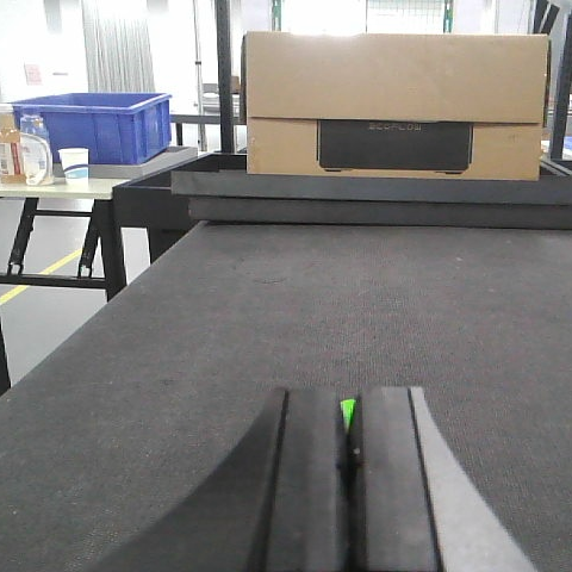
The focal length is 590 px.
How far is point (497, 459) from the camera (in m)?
0.378
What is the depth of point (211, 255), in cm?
79.3
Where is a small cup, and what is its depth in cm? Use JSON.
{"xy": [74, 162], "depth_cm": 166.5}
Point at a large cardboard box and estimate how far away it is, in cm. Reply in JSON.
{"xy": [396, 105], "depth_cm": 93.0}
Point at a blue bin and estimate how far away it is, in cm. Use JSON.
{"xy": [87, 126], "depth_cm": 165.9}
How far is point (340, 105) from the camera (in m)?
0.930
